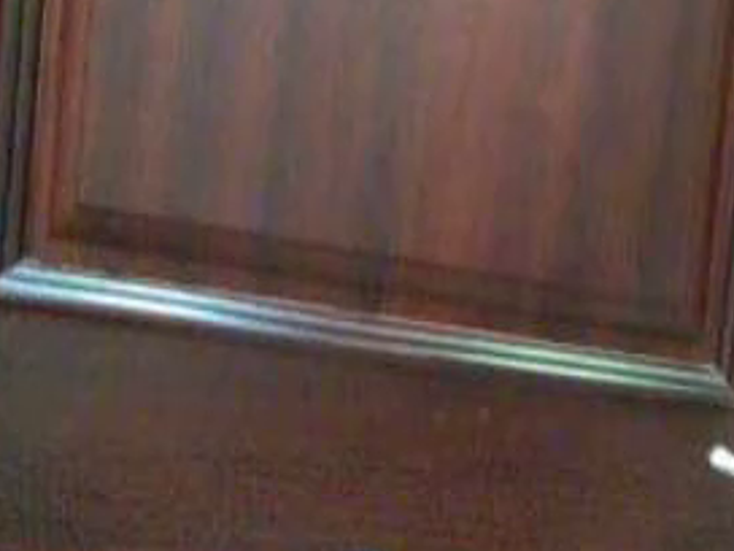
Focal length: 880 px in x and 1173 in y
Check: point (x=60, y=495) nearer than 1100 mm to camera? -> Yes.
is the camera less than 1000 mm away from point (x=125, y=460) -> Yes.
So is point (x=130, y=239) further from the camera than 700 mm, would you say? -> No.
From where this photo was taken, how far away is point (x=120, y=490)? In mm, please. Roughly is fine. Just the number. -> 549
Work out how far point (x=692, y=338) is from the camera's viewpoint. In mm, please. Roughly is fine. Just the number. -> 532
Estimate depth: point (x=505, y=160). In mm, please. Roughly is fine. Just the number. -> 533
